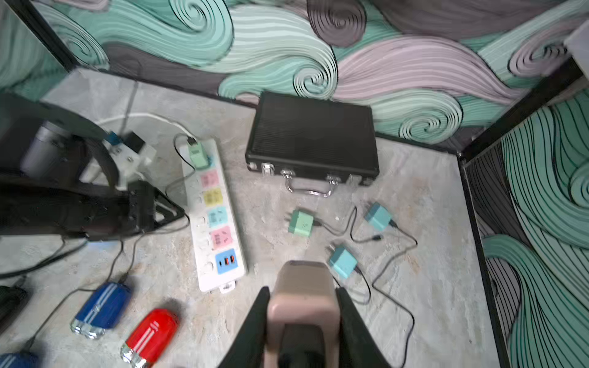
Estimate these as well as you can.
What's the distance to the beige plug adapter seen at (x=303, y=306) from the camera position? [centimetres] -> 7.0
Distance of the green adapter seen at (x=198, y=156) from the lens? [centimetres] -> 41.4
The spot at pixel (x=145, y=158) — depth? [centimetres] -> 32.7
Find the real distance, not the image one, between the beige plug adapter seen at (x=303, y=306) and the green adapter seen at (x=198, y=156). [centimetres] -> 40.9
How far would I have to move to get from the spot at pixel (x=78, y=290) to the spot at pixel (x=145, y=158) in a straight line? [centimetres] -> 24.4
